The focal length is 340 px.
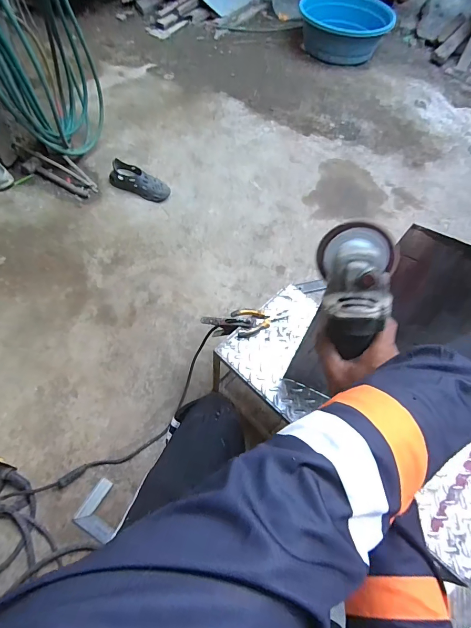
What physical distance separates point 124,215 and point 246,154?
29.26 inches

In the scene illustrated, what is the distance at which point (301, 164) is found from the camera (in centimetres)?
174.3

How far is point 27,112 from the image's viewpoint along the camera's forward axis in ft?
4.483

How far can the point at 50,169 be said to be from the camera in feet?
5.080

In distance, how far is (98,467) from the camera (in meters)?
0.957

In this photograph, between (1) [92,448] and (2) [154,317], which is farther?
(2) [154,317]

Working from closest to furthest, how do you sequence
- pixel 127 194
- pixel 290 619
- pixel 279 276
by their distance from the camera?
1. pixel 290 619
2. pixel 279 276
3. pixel 127 194

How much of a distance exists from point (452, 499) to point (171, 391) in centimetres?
77.4

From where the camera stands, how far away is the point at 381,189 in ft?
5.536

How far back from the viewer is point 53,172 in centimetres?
155.0

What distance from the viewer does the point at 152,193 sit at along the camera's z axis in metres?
1.532

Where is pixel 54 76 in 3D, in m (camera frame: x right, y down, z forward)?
(-0.808, -1.065, 1.527)

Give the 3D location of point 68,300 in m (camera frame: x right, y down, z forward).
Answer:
(-0.597, -0.048, 1.219)

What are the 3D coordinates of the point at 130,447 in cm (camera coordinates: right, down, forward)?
(-31.2, 39.5, 101.1)

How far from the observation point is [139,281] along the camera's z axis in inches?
51.07

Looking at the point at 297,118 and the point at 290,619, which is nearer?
the point at 290,619

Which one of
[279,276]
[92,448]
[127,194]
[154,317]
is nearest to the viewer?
[92,448]

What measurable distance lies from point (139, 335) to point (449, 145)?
78.28 inches

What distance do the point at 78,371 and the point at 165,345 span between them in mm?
292

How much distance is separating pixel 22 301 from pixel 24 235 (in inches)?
13.10

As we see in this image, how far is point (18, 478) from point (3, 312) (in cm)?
54.7

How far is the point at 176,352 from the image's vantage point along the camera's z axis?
1152mm
